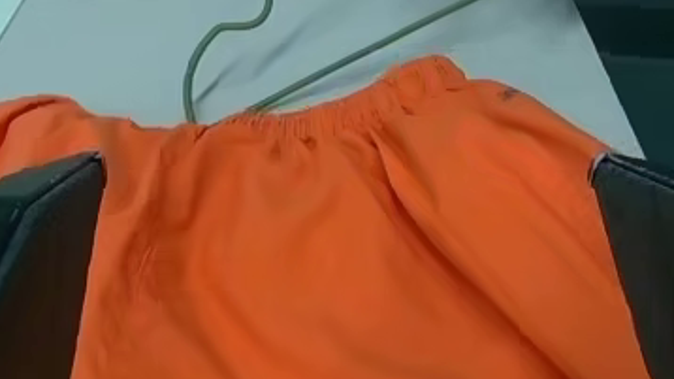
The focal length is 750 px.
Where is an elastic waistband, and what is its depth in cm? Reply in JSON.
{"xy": [415, 82], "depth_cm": 36.2}
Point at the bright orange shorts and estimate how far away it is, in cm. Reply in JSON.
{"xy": [356, 338], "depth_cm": 27.2}
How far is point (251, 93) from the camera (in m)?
0.435
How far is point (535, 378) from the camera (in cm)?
24.5
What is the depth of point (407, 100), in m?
0.355
